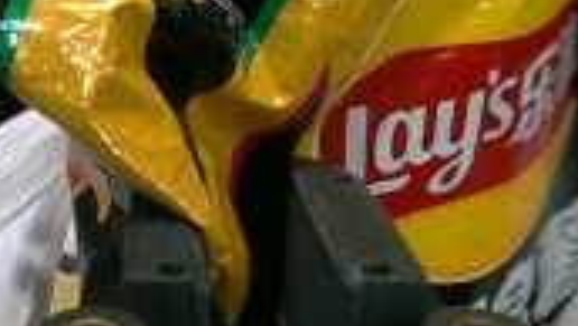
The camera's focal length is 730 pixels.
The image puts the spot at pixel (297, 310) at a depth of 0.092 m.
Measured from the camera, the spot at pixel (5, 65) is 0.080 m away.
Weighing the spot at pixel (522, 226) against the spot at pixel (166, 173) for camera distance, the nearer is the spot at pixel (166, 173).
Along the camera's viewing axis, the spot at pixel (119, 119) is 0.084 m out.
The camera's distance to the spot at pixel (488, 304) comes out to 0.115 m.
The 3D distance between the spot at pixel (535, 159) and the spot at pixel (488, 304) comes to 0.023 m.
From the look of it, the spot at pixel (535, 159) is 0.109 m from the camera.
